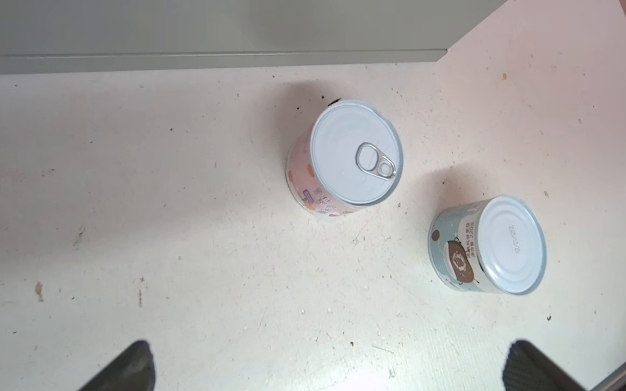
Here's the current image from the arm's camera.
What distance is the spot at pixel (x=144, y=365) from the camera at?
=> 9.8 cm
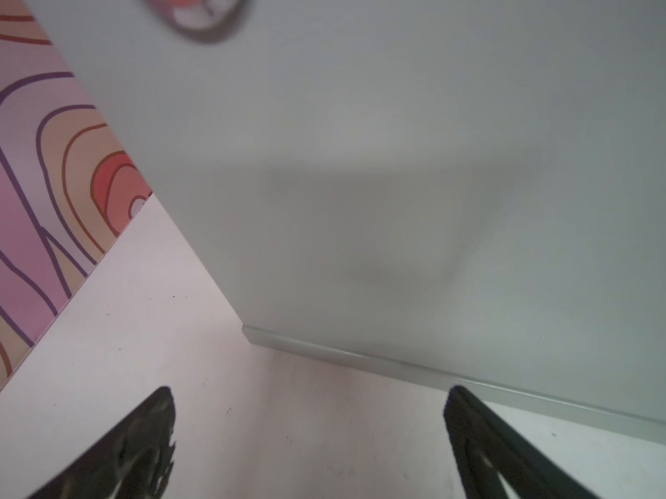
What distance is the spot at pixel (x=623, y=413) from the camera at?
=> 13.5 cm
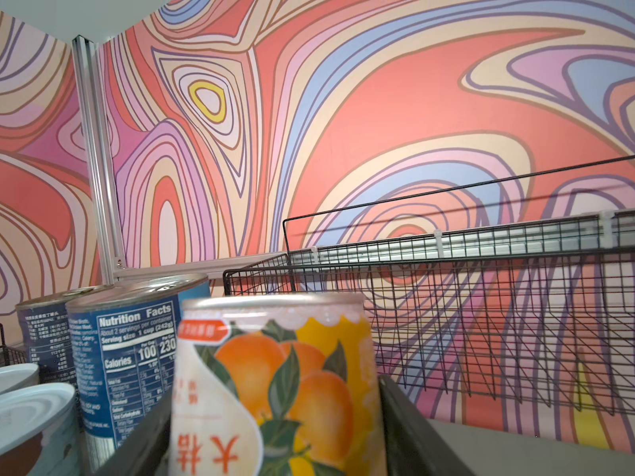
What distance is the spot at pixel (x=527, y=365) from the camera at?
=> 34.9 cm
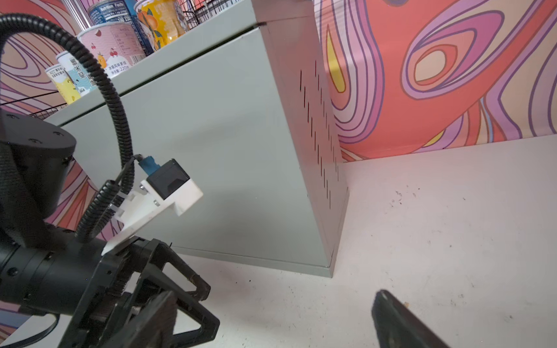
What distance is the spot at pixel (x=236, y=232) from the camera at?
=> 38.3 cm
